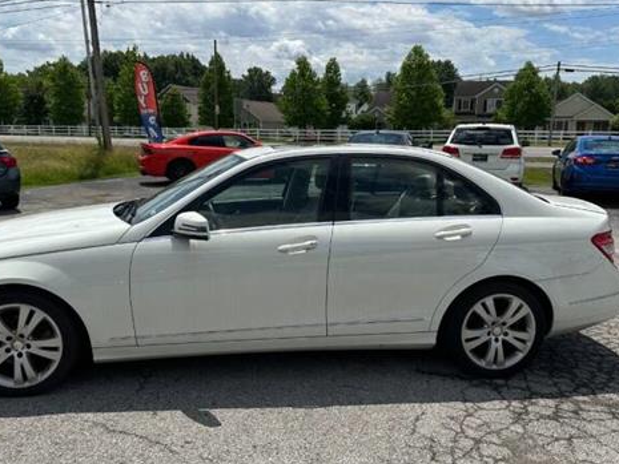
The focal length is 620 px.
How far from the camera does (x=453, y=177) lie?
13.6 feet

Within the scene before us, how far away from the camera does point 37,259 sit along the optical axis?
3598 mm

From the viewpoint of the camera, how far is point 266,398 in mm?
3762

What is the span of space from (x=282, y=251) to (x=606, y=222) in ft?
7.37

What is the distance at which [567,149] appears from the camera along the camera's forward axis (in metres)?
14.4

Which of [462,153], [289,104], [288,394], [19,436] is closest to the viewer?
[19,436]

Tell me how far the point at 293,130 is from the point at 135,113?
71.0 feet

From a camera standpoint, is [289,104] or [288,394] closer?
[288,394]

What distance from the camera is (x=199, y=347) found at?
12.5 ft

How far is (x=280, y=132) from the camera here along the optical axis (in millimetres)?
47200

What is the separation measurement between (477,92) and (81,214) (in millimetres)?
80323

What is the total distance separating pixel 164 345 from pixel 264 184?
3.85 ft

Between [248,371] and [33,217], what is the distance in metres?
1.93

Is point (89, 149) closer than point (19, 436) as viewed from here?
No

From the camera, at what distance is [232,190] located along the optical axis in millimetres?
3892

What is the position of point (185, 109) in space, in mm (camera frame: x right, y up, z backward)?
(-12997, 12833, -65227)

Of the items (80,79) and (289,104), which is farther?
(80,79)

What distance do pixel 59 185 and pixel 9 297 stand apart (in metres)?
14.2

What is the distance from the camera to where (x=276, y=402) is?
372 cm

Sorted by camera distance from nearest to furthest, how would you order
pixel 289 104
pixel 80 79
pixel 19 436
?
pixel 19 436 → pixel 289 104 → pixel 80 79

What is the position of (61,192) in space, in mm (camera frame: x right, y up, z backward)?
(-6044, 975, -15027)

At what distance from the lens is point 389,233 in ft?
12.8

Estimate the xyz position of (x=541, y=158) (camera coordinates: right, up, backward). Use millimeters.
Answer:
(10349, 3272, -28500)
